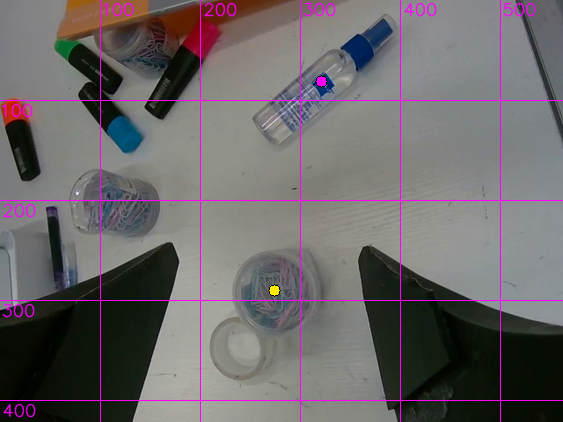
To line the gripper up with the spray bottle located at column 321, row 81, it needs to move 3.6 cm to the right.
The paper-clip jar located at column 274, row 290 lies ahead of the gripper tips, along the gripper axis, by 2.7 cm.
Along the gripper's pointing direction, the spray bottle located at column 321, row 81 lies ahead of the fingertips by 16.8 cm.
